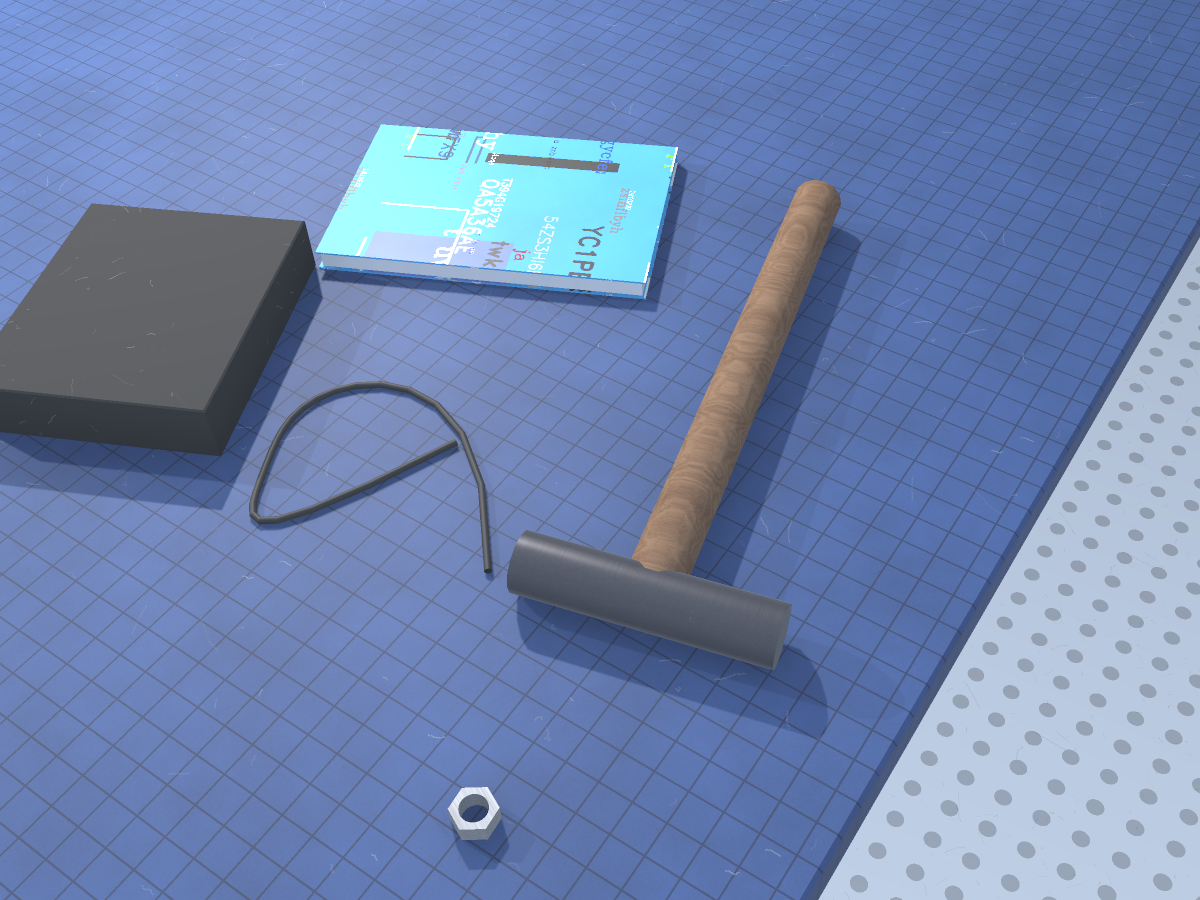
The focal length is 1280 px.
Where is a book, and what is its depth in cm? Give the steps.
Location: (504, 211)
Opposite edges: (345, 193), (663, 223)
Size in pixels = √((663 - 345)² + (223 - 193)²) = 319 px
Physical size ≈ 17.6 cm
Distance = focal length × physical size / size in pixels = 1280 × 17.6 / 319 = 70.6 cm
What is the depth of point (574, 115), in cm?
76.3
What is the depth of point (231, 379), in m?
0.586
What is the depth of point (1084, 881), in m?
1.196
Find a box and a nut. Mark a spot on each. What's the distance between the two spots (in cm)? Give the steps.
Box: pixel (151, 327), depth ≈ 60.0 cm
Nut: pixel (468, 801), depth ≈ 46.1 cm
Gap across the image ≈ 24.6 cm
Depth gap = 60.0 - 46.1 = 13.9 cm
Total distance = √(gap across the image² + depth gap²) = √(24.6² + 13.9²) = 28.3 cm
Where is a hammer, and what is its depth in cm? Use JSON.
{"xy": [697, 484], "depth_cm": 53.1}
